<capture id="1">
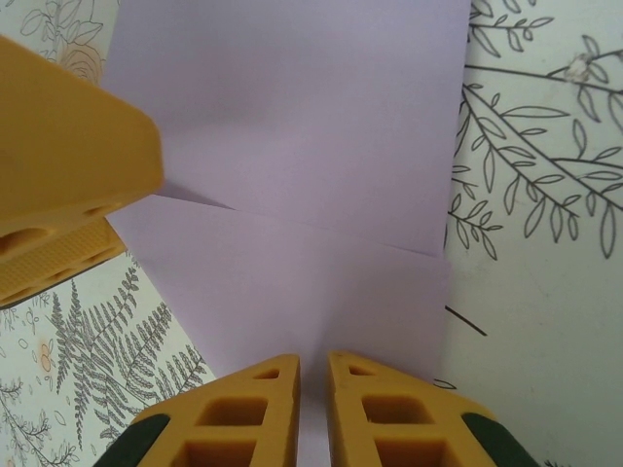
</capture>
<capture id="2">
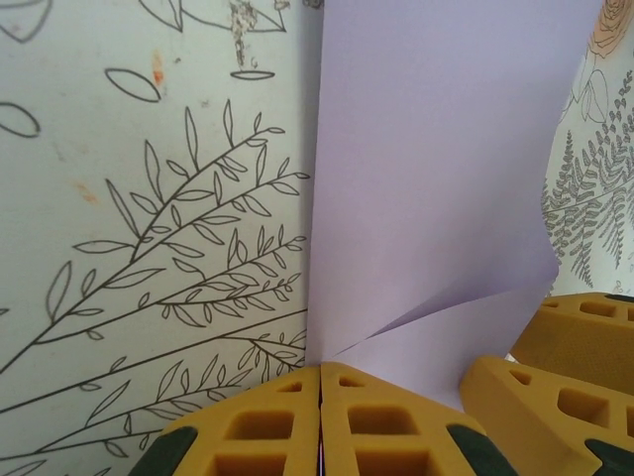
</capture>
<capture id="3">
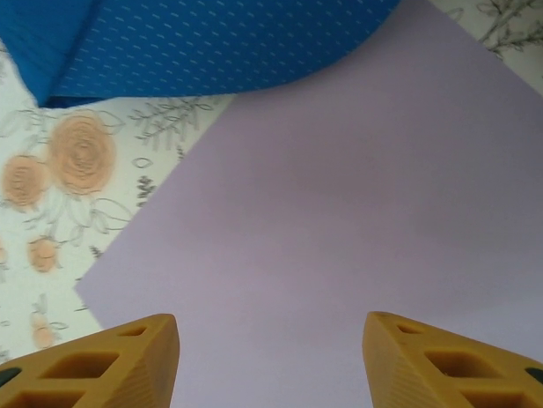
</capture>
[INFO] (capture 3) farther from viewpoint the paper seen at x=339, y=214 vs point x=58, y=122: Point x=58, y=122.
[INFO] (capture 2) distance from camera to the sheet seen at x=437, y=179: 9.6 centimetres.
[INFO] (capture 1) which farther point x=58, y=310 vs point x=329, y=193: Point x=58, y=310.
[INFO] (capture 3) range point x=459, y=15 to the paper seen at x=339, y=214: 7.8 centimetres.
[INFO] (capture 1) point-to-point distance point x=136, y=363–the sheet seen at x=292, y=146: 10.5 centimetres.
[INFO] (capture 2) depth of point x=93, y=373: 6.4 centimetres.
